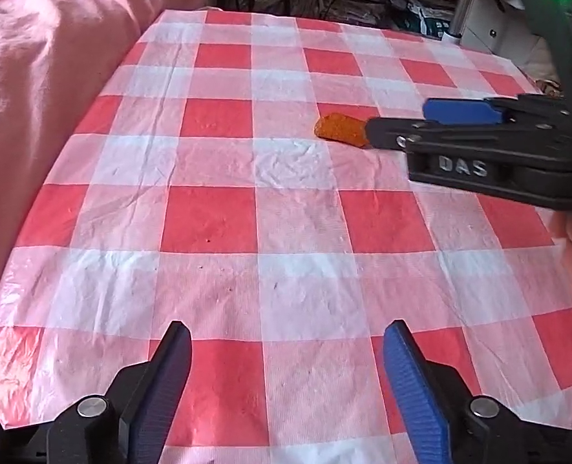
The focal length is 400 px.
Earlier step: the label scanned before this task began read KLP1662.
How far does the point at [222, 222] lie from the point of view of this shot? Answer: About 9.4 inches
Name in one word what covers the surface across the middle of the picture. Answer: Tablecloth
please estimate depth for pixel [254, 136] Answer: About 11.7 inches
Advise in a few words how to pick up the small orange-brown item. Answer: Grip it gently by its sides.
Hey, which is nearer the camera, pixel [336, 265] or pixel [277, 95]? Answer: Pixel [336, 265]
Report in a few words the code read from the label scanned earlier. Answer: KLP1662
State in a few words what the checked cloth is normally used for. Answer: Covering a table
